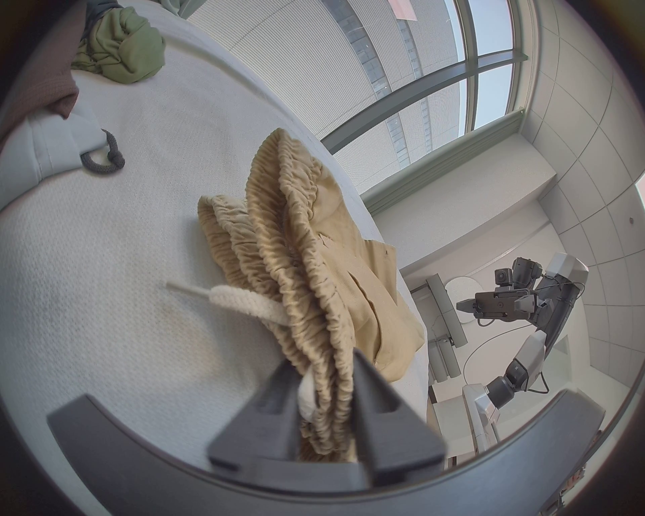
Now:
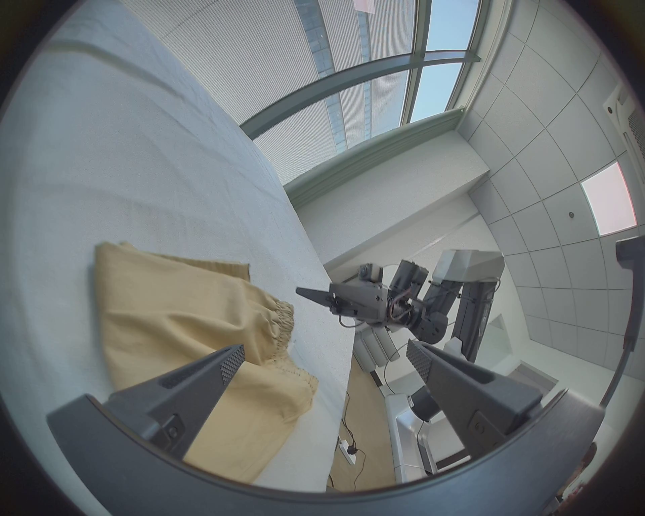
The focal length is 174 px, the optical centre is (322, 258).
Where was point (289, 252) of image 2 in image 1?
hidden
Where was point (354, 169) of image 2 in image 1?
[423, 179]
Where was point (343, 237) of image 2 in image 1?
[414, 248]
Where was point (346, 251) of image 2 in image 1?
[416, 262]
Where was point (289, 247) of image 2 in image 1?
hidden
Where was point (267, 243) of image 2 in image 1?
hidden
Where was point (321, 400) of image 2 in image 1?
[420, 378]
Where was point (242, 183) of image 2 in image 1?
[345, 196]
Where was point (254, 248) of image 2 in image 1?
hidden
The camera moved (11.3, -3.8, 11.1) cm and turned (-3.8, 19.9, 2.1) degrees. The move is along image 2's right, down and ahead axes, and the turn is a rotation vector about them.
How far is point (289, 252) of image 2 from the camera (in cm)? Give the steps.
Match in image 1: hidden, so can't triangulate
Depth ≈ 60.7 cm
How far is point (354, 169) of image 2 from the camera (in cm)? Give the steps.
Match in image 1: (423, 179)
Lens distortion: too large to triangulate
Depth ≈ 187.3 cm
